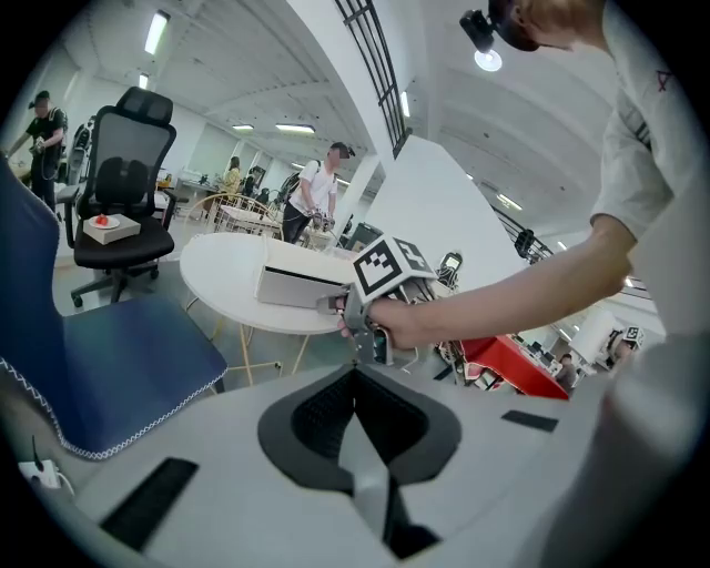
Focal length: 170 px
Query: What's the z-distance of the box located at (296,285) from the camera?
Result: Roughly 11.8 in
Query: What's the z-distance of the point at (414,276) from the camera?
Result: Roughly 6.8 in
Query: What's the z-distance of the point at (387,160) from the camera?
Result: Roughly 122.0 in
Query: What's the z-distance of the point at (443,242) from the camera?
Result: Roughly 132.7 in
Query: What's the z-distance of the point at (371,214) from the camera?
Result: Roughly 148.5 in
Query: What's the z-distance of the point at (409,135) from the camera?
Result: Roughly 125.7 in
